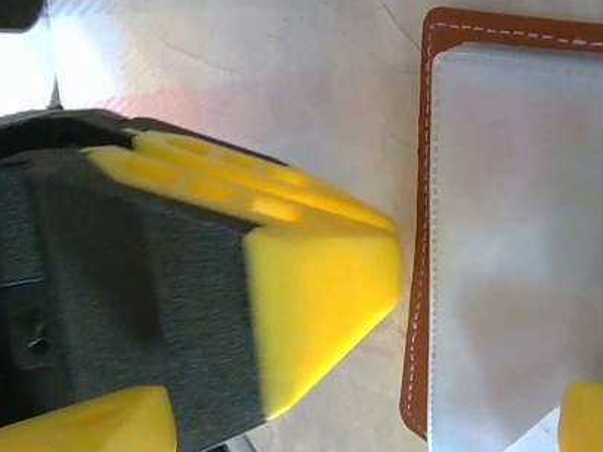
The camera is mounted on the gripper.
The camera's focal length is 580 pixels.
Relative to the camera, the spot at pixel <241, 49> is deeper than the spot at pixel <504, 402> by 0.086 m.
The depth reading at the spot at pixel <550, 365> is 0.097 m.
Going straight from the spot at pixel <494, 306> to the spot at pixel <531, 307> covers 0.009 m.
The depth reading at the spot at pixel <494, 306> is 0.104 m.
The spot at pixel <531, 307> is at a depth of 0.097 m.
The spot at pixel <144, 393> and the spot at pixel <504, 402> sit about 0.065 m from each other.
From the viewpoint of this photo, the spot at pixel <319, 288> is 0.104 m away.
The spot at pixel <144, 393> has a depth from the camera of 0.090 m.
